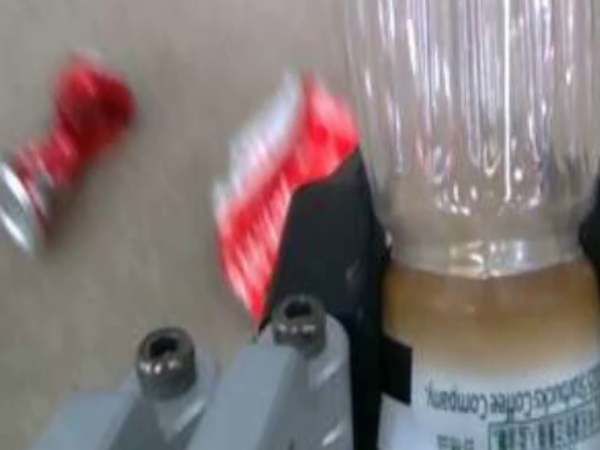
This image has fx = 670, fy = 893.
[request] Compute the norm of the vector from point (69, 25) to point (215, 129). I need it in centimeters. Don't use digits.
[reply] nineteen centimetres
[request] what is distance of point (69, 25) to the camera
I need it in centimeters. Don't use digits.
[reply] sixty-nine centimetres
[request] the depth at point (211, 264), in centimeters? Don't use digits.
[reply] fifty-four centimetres
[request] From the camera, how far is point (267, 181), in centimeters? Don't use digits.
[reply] fifty centimetres
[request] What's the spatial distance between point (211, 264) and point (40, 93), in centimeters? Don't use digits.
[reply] twenty-three centimetres
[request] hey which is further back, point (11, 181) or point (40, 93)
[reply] point (40, 93)
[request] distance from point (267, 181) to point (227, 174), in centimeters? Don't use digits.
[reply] eight centimetres
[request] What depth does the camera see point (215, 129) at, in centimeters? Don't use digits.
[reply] sixty centimetres
